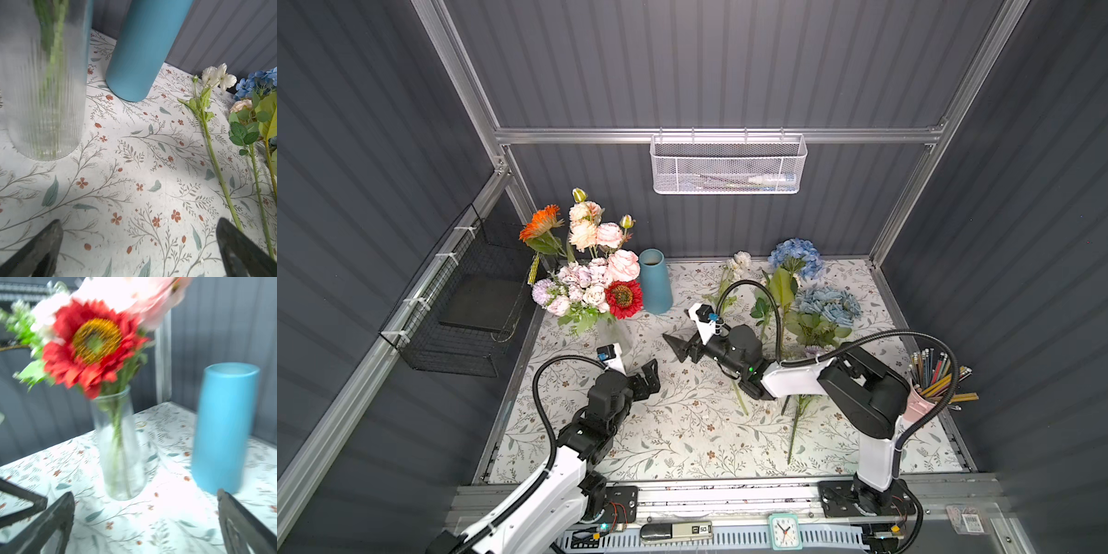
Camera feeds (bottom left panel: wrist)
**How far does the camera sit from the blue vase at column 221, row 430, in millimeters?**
Looks like 231 millimeters.

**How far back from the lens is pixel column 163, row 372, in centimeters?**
Pixel column 163, row 372 sits about 68.4 centimeters away.

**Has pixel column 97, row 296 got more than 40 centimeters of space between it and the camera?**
No

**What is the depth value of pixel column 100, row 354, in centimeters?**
It's roughly 15.4 centimeters from the lens.

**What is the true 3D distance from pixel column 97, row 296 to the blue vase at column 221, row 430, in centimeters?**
About 23.1 centimeters, straight-line.

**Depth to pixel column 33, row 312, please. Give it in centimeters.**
Depth: 17.3 centimeters.

